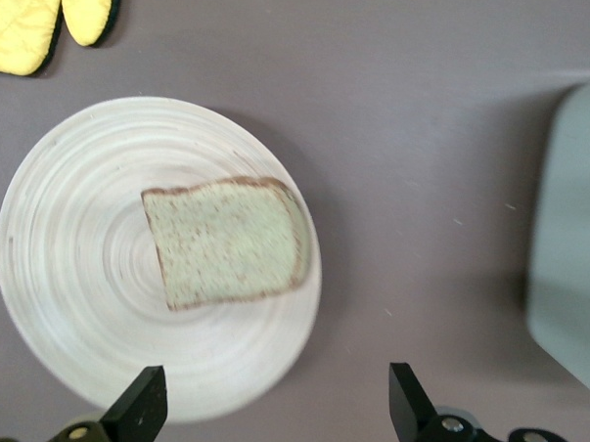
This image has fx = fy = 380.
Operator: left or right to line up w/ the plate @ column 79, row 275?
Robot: I'd say left.
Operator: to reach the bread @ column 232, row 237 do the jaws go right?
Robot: No
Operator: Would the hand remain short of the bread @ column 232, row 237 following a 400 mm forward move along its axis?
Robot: No
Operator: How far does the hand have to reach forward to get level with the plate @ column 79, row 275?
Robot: 214 mm ahead.
